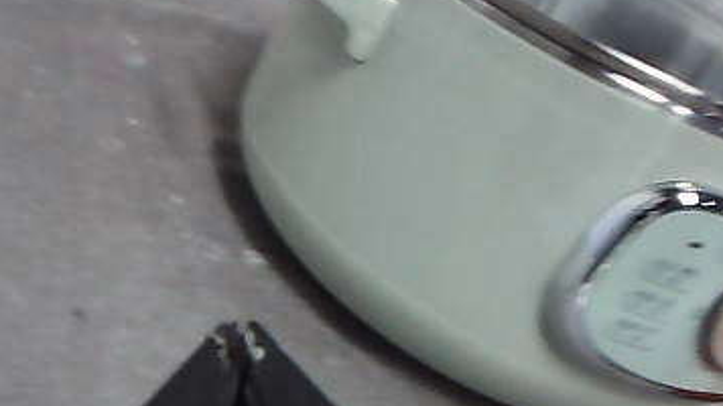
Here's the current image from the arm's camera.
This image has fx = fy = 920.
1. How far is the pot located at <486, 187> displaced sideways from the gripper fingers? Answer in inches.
Probably 3in to the right.
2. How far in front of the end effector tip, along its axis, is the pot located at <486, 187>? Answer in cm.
Roughly 16cm.
